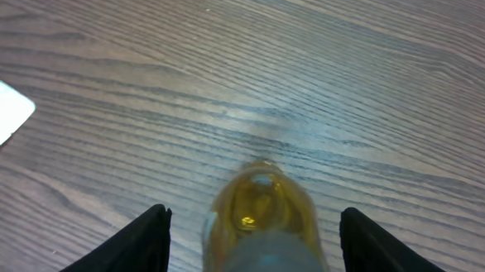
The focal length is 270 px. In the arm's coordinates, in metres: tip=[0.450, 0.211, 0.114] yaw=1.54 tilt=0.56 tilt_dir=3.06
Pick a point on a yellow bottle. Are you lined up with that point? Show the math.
Yellow bottle: at (261, 210)
Spot straight below the gripper: (258, 188)
Error right in the image ≈ 0.002 m
Error up in the image ≈ -0.014 m
Image right, in the arm's axes = (cos(yaw), sin(yaw)) = (cos(1.54), sin(1.54)) = (0.031, 1.000)
Image up, in the arm's axes = (-sin(yaw), cos(yaw)) = (-1.000, 0.031)
Move = error right × image right + error up × image up = 0.002 × (0.031, 1.000) + (-0.014) × (-1.000, 0.031) = (0.014, 0.002) m
Target = tip + move = (0.450, 0.211) + (0.014, 0.002) = (0.464, 0.213) m
Distance to move = √(0.014² + 0.002²) = 0.014 m
Lined up (within 0.02 m)? 0.014 < 0.02, so yes
